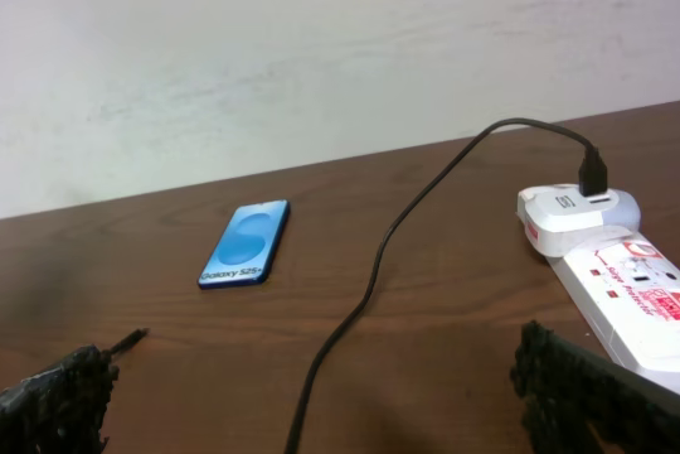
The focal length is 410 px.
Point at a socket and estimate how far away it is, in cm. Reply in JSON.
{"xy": [637, 289], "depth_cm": 25.3}
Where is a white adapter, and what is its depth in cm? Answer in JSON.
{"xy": [561, 211], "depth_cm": 29.4}
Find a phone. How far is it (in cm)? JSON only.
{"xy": [244, 246], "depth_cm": 44.7}
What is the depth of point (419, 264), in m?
0.366
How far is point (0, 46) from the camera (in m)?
0.594
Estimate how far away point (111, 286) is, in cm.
46.8
